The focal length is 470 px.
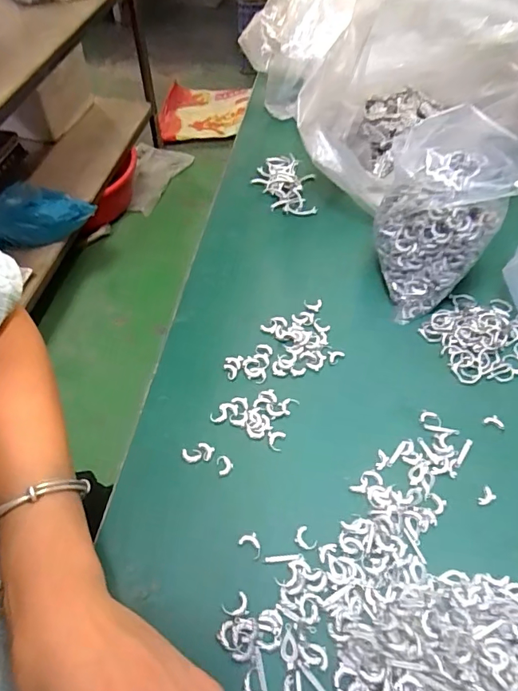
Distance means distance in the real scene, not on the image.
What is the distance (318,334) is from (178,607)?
230 mm

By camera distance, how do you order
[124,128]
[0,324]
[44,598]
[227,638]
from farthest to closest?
[124,128] → [0,324] → [227,638] → [44,598]

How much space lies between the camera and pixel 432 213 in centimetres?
37.9

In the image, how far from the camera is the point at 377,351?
398 millimetres

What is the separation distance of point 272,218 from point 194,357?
19.5 centimetres

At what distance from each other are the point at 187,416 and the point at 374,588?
16.5 cm

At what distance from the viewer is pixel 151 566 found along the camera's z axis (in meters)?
0.28

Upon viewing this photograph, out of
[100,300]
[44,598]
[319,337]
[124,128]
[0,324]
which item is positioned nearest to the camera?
[44,598]

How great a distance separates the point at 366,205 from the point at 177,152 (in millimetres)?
1444

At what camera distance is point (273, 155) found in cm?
54.2

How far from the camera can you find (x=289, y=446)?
0.34 meters

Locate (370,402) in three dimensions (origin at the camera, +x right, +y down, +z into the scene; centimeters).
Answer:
(8.2, 4.3, 36.6)

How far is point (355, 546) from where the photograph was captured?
0.30 meters

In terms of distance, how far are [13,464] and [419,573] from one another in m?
0.25

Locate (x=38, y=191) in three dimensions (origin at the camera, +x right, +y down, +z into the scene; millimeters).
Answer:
(-598, -415, 1206)

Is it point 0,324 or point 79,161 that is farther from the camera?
point 79,161

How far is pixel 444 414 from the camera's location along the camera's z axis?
1.190 ft

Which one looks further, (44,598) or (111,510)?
(111,510)

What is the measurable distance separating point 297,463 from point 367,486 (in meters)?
0.05

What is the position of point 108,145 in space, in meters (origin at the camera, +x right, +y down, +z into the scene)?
(-0.517, -0.681, 1.552)

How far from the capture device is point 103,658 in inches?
8.01

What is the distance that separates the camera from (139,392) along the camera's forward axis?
1.11 metres

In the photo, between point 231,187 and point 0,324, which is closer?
point 0,324
